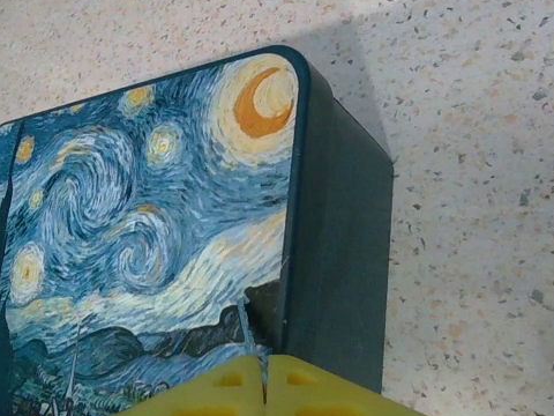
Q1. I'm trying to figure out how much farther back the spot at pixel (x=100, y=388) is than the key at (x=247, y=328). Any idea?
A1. About 2.2 cm.

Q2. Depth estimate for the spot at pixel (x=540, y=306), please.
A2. About 14.1 cm.

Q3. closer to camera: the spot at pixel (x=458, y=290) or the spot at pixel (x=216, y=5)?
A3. The spot at pixel (x=458, y=290).

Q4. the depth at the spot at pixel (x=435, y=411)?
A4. About 14.9 cm.

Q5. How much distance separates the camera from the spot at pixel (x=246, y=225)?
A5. About 11.4 cm.

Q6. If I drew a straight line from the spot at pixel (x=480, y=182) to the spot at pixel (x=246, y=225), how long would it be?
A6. About 9.2 cm.

